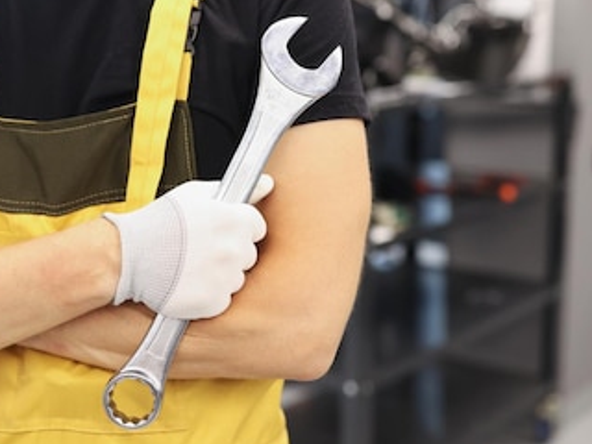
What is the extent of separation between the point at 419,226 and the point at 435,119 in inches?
30.3

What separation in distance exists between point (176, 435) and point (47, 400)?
0.14 m

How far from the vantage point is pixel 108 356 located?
3.27ft

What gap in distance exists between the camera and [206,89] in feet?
3.49

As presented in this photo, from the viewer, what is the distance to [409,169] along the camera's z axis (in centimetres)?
333

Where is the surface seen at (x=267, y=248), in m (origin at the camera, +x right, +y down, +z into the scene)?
(-0.03, 0.03, 1.06)

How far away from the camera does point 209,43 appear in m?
1.07

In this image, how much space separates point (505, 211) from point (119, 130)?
2.59 m

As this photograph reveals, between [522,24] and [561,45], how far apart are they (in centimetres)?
47

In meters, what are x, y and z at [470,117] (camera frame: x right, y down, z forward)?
(0.58, -0.35, 3.45)

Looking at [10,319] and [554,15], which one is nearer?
[10,319]

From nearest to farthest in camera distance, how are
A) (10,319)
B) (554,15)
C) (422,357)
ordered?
1. (10,319)
2. (422,357)
3. (554,15)

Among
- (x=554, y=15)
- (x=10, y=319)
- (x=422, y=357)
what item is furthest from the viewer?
(x=554, y=15)

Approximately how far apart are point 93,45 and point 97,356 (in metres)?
0.33

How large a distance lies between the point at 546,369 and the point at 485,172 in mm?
693

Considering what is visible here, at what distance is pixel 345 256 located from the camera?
3.49 ft

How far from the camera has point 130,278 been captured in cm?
95

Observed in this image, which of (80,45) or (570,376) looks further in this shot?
(570,376)

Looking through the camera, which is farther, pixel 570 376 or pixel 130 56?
pixel 570 376

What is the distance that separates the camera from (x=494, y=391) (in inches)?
133

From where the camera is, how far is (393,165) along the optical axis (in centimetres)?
329

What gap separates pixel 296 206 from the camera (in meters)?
1.05

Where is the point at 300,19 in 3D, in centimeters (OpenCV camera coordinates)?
(0, -21, 104)
